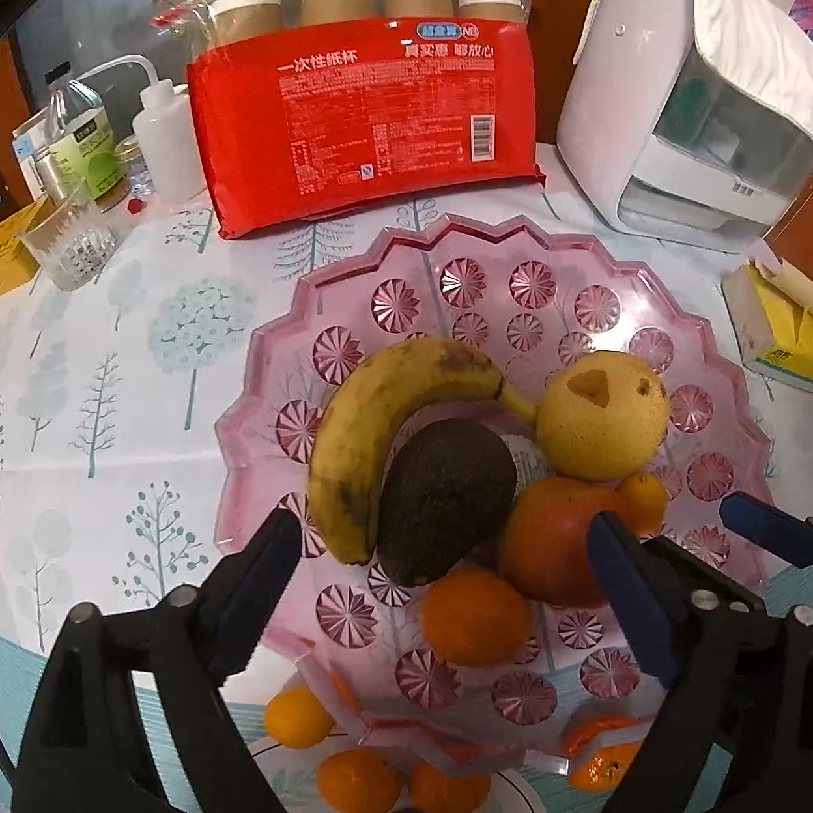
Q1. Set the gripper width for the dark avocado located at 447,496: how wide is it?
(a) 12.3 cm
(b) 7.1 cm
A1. b

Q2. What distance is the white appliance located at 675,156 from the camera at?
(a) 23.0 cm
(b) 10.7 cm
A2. a

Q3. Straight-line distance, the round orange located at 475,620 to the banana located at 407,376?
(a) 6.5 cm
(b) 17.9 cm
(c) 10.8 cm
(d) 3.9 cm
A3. c

